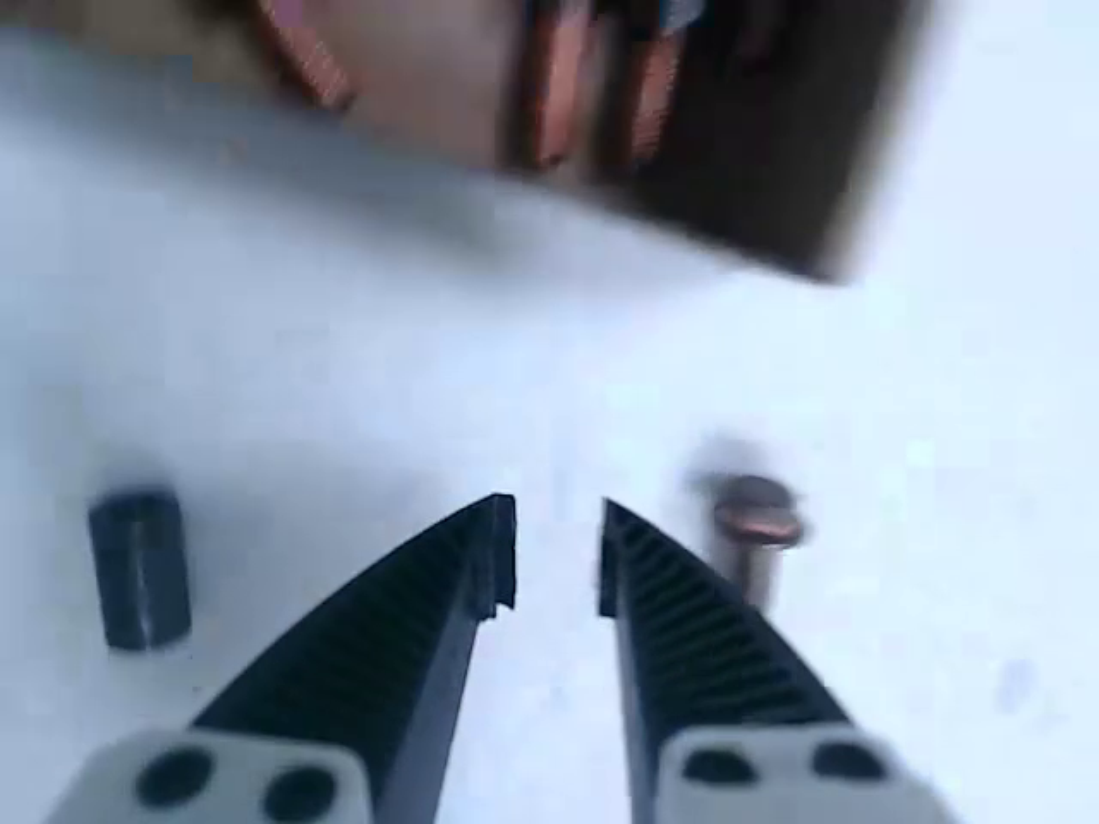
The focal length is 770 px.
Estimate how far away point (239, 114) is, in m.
0.157
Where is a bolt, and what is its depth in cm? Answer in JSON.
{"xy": [756, 526], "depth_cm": 16.1}
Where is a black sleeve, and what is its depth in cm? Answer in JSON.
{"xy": [138, 565], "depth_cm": 16.4}
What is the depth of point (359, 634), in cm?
9.9
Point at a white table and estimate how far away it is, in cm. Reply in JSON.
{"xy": [342, 378], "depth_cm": 16.9}
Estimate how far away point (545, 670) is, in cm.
18.5
